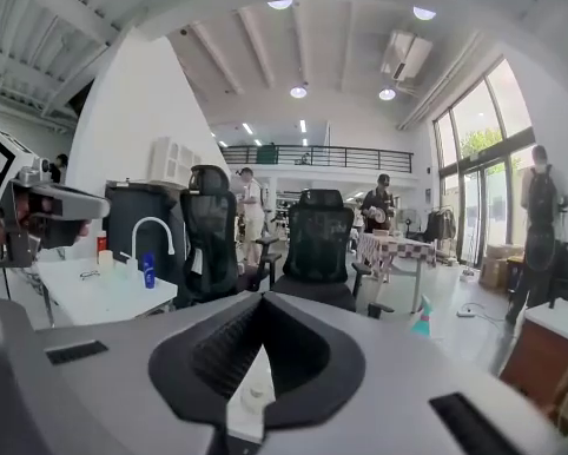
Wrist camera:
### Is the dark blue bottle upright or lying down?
Standing upright

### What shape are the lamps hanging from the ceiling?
Round

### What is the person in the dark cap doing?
They seem to be standing at a table with a checkered cloth, handling something in their hands.

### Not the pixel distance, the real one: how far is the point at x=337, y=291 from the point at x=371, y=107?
roughly 7.33 m

